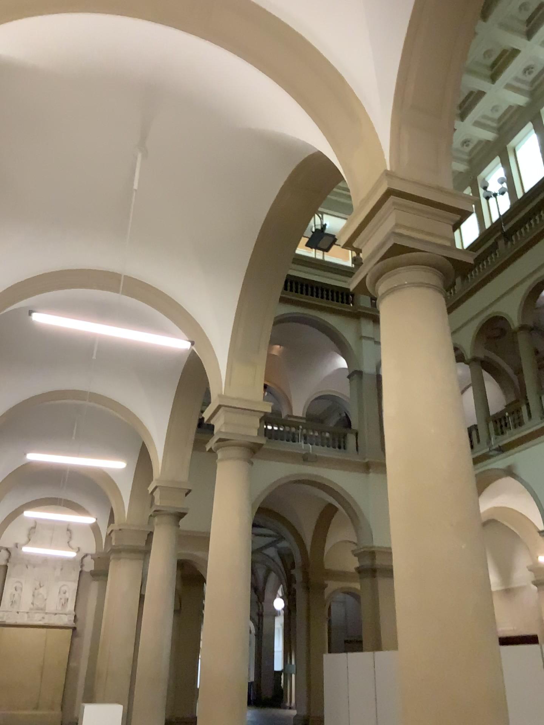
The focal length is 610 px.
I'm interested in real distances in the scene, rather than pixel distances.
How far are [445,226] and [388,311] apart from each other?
802 millimetres

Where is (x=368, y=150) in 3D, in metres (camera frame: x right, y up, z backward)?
(0.72, 1.59, -4.59)

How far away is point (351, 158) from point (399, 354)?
163 cm

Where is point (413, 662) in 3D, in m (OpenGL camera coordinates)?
(0.72, -1.56, -3.12)

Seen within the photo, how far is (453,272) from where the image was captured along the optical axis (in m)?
4.39

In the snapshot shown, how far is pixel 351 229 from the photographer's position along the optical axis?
4.56 metres

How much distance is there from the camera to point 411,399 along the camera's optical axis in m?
3.76

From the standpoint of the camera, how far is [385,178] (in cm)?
446

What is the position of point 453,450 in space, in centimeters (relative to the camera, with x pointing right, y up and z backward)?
(108, -54, -363)

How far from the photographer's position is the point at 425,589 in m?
3.26

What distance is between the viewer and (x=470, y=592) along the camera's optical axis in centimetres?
322

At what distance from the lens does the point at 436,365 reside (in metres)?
3.87

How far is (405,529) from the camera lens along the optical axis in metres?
3.44

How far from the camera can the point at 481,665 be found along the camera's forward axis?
3.04 metres
